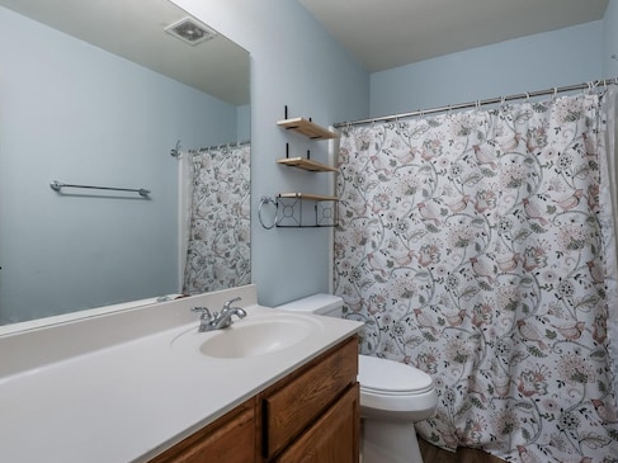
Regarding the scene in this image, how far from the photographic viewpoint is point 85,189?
102 cm

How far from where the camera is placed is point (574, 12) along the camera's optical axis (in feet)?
6.63

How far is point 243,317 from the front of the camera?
1338mm

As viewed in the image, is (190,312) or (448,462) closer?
(190,312)

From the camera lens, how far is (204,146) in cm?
139

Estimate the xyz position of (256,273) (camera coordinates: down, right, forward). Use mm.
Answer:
(200, -250, 1653)

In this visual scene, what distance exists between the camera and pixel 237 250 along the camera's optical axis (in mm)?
1570

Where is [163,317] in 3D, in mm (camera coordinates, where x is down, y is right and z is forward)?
(302, -513, 1210)

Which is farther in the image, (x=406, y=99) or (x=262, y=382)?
(x=406, y=99)

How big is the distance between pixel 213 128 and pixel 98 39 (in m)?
0.48

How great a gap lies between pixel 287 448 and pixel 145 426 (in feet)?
1.46

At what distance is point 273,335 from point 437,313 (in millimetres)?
1009

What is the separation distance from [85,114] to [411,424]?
68.7 inches

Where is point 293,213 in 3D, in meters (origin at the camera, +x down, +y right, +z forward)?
(-0.10, -0.09, 1.89)

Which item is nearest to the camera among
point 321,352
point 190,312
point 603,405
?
point 321,352

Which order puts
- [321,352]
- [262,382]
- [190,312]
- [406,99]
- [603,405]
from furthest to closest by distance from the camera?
[406,99]
[603,405]
[190,312]
[321,352]
[262,382]

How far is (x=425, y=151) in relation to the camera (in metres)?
1.95

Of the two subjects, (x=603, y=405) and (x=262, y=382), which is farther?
(x=603, y=405)

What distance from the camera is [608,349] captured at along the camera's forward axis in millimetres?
1569

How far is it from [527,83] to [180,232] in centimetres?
238

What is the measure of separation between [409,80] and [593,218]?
1623 millimetres

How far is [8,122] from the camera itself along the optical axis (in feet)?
2.81

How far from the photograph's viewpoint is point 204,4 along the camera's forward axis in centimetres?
138
